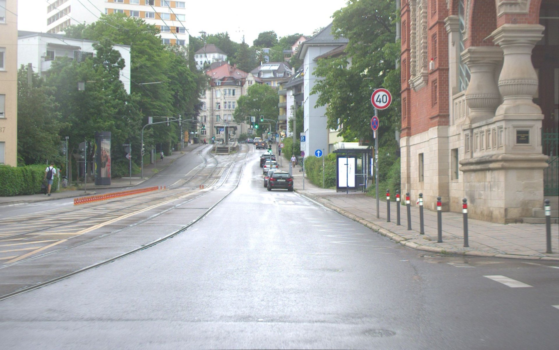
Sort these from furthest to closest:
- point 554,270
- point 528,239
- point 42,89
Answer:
point 42,89
point 528,239
point 554,270

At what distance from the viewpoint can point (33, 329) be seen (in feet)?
28.7

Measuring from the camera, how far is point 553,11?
88.7 feet

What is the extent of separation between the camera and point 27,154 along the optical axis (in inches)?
2321

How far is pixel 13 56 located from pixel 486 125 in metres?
39.3

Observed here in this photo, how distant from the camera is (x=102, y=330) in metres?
8.71

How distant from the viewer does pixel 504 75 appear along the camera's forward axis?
26.9m

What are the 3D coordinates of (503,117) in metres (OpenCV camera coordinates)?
(5.32, -1.25, 23.48)

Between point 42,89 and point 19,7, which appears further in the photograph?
point 42,89

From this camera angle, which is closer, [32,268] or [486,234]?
[32,268]

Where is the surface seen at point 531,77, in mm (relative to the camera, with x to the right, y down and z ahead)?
(5801, -2138, 22794)

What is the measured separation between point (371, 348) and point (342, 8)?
43.5m

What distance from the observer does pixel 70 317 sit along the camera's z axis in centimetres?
946

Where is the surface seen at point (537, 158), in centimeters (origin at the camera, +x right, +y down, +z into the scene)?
(590, -30, 2264)

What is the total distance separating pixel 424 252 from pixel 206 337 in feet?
32.5

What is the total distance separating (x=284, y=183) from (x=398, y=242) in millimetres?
51568

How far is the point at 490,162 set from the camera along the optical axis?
24.9m

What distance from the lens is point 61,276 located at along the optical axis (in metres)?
12.9

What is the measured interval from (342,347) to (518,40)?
1637 cm

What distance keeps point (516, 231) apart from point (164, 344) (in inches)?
539

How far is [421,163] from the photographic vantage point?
36.9m

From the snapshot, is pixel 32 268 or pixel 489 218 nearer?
pixel 32 268

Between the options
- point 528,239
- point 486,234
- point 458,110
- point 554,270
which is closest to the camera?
point 554,270
